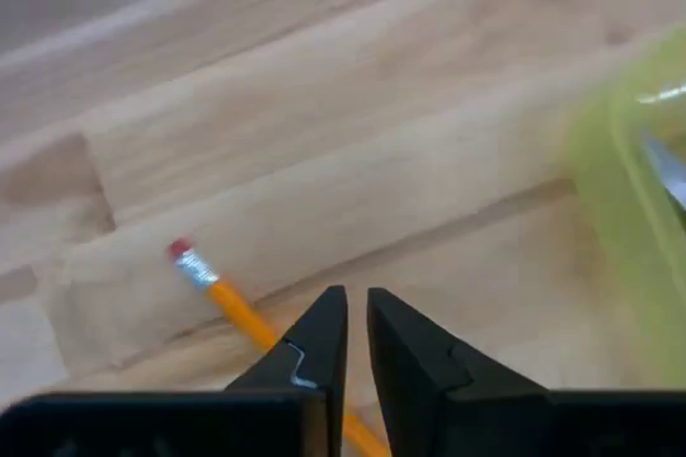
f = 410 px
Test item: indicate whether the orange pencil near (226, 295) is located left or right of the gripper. left
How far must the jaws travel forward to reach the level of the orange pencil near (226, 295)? 3.1cm
